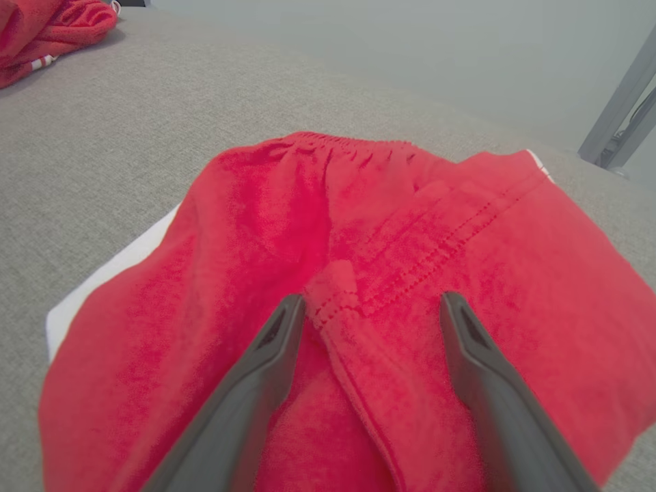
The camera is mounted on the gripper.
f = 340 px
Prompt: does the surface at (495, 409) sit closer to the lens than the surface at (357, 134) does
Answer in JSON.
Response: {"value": true}

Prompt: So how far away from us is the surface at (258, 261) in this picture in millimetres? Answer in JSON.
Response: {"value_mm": 120}

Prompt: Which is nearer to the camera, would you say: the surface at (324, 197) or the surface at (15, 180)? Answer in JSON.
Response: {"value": "surface at (324, 197)"}

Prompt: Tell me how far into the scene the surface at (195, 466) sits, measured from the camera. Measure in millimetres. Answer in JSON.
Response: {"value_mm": 58}

